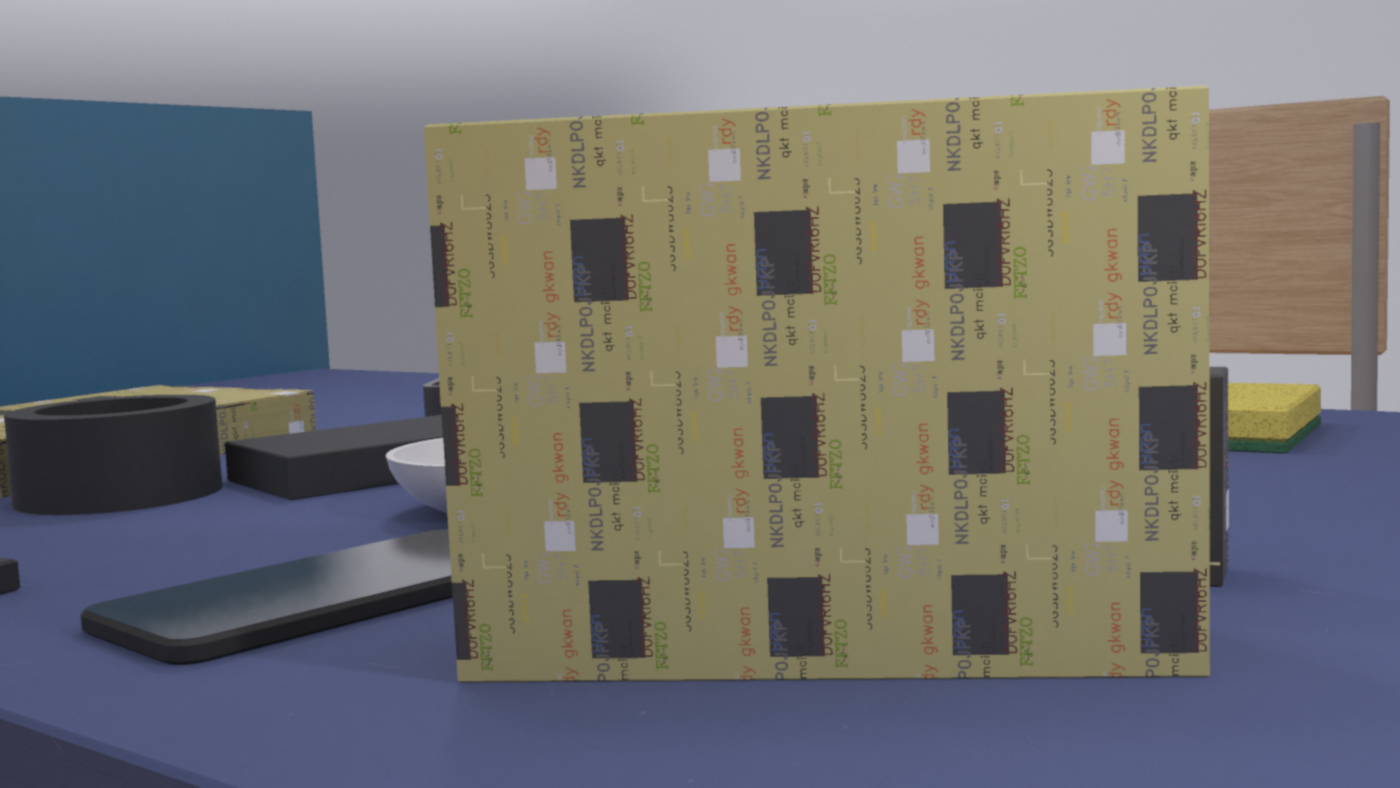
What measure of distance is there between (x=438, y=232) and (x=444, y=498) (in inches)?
10.24

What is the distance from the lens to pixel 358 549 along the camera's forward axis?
0.572 metres

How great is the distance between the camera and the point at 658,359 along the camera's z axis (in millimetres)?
404

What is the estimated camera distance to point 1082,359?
39.2cm

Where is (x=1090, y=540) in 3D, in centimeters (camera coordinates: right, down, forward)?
(10.7, 4.0, 39.8)

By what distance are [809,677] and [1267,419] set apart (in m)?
0.438

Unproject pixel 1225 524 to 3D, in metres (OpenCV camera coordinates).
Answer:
(0.182, 0.045, 0.502)

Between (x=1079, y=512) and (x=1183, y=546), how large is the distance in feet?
0.096

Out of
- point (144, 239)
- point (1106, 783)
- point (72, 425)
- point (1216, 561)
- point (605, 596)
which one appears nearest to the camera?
point (1106, 783)

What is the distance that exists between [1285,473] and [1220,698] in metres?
0.349

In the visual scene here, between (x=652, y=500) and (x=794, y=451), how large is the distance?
4.2 cm

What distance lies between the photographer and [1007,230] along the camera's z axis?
390mm

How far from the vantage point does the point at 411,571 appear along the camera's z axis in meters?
0.530

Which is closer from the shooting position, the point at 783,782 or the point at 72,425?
the point at 783,782

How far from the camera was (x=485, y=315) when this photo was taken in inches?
16.06

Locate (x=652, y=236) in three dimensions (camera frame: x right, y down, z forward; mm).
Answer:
(-13, -43, 400)

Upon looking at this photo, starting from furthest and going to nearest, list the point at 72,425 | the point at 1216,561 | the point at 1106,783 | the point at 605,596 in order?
the point at 72,425 → the point at 1216,561 → the point at 605,596 → the point at 1106,783

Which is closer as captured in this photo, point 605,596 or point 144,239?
point 605,596

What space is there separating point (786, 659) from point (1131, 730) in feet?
0.318

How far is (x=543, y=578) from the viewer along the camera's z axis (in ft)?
1.362

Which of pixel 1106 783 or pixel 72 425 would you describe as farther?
pixel 72 425

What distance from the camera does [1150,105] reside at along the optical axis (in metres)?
0.383

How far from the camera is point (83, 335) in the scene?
4.274ft
